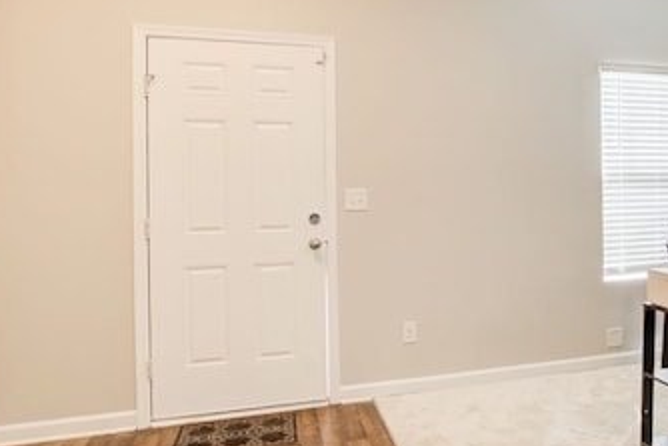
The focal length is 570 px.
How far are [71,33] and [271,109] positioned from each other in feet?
3.33

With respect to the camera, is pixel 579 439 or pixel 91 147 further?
pixel 91 147

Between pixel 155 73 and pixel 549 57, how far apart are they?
232cm

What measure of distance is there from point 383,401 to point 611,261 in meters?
1.77

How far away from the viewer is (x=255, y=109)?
3260 mm

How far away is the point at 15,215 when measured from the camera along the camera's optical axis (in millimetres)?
3195

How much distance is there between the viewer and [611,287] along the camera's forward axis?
3624 millimetres

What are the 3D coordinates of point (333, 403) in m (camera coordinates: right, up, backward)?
(0.03, -1.01, -3.41)

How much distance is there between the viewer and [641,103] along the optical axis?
3.61 metres

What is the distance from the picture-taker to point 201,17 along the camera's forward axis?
10.5ft

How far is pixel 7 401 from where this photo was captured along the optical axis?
3.25 meters

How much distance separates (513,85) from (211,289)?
214 cm

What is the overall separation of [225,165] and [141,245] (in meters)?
0.58

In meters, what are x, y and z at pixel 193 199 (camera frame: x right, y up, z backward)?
(-0.71, 0.14, -3.28)

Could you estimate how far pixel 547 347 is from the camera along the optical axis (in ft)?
11.8

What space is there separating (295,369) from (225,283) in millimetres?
619

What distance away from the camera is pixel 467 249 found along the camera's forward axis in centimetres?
348

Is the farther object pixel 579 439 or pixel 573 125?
pixel 573 125

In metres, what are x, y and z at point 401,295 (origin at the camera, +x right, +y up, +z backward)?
(0.42, -0.42, -3.44)

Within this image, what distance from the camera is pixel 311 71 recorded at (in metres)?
3.29
